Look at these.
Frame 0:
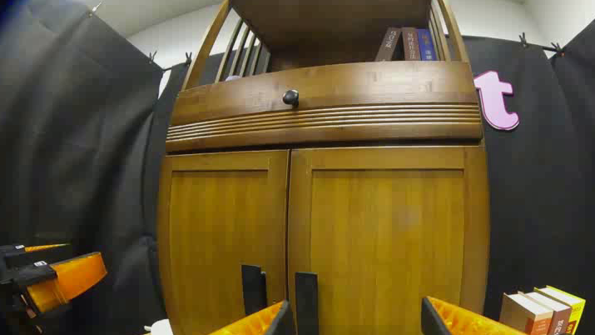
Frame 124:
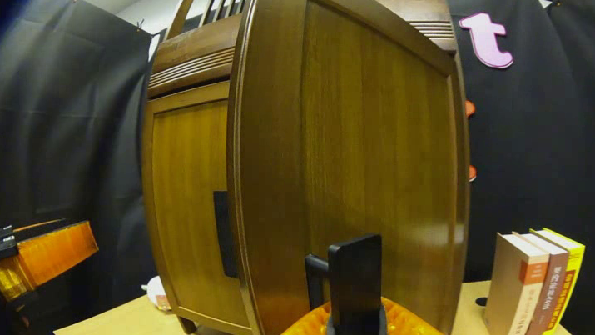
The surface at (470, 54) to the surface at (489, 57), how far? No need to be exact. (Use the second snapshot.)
67 mm
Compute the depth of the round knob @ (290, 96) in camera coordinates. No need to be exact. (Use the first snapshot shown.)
412 mm
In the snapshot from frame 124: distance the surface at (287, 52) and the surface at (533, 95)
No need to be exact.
914 mm
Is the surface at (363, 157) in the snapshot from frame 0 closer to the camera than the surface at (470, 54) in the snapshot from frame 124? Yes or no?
yes
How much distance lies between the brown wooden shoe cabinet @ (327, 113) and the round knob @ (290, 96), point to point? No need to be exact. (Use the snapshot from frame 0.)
68 mm
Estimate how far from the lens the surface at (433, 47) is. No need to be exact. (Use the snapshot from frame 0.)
591 mm
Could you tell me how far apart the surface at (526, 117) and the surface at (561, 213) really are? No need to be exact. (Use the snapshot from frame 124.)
402 mm
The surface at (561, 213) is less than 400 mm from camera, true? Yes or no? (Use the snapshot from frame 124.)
no
